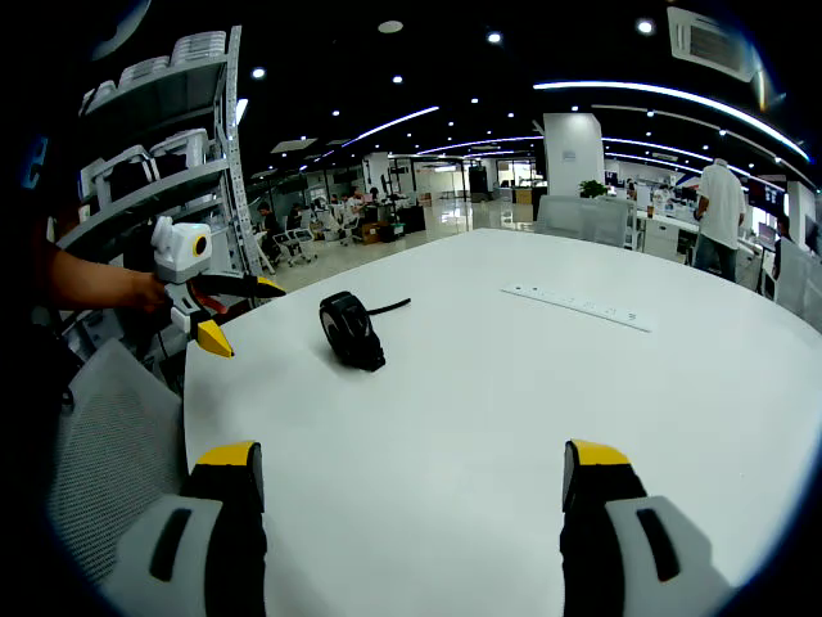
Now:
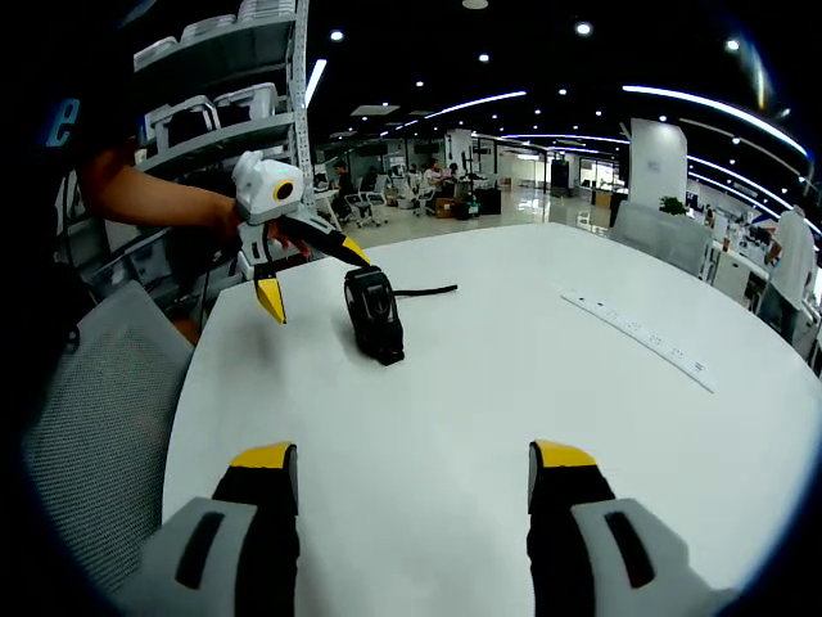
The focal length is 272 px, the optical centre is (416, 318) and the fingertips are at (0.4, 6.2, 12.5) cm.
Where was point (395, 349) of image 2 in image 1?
[378, 356]
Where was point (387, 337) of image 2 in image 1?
[368, 348]
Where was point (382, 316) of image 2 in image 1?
[361, 332]
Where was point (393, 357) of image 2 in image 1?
[377, 364]
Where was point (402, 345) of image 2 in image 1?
[382, 352]
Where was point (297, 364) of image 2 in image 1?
[289, 387]
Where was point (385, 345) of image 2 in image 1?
[369, 354]
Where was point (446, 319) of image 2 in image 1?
[409, 328]
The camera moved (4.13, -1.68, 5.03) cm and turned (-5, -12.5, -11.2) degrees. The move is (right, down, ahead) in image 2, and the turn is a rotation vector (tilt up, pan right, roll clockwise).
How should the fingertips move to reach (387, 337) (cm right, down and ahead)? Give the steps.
Same point in image 1: (368, 348)
Lens distortion: small
Corrected for the turn = (368, 348) rotated by (5, 12.5, 11.2) degrees = (425, 320)
Disparity in x = 425 - 387 = 38 px
Pixels from centre = 425 - 416 = 9 px
Depth = (focal length · move right - pixels from centre · move ahead) / disparity = (272 · 4.13 - 9 · 5.03) / 38 = (1123.36 - 45.27) / 38 = 1078.09 / 38 = 28.4 cm
Right of the camera = (x - centre x) · depth / focal length = (387 - 416) · 28.4 / 272 = -3.0 cm
Down from the camera = (y - centre y) · depth / focal length = (337 - 318) · 28.4 / 272 = 2.0 cm
From the fingertips = (right, down, depth) - fingertips = (-3.0, 2.0, 28.4) - (0.4, 6.2, 12.5) = (-3.4, -4.2, 15.9) cm
Between the fingers? no
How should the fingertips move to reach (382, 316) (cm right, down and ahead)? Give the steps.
Same point in image 1: (361, 332)
Lens distortion: small
Corrected for the turn = (361, 332) rotated by (5, 12.5, 11.2) degrees = (421, 303)
Disparity in x = 421 - 382 = 39 px
Pixels from centre = 421 - 416 = 5 px
Depth = (focal length · move right - pixels from centre · move ahead) / disparity = (272 · 4.13 - 5 · 5.03) / 39 = (1123.36 - 25.15) / 39 = 1098.21 / 39 = 28.2 cm
Right of the camera = (x - centre x) · depth / focal length = (382 - 416) · 28.2 / 272 = -3.5 cm
Down from the camera = (y - centre y) · depth / focal length = (316 - 318) · 28.2 / 272 = -0.2 cm
From the fingertips = (right, down, depth) - fingertips = (-3.5, -0.2, 28.2) - (0.4, 6.2, 12.5) = (-3.9, -6.4, 15.7) cm
Between the fingers? no
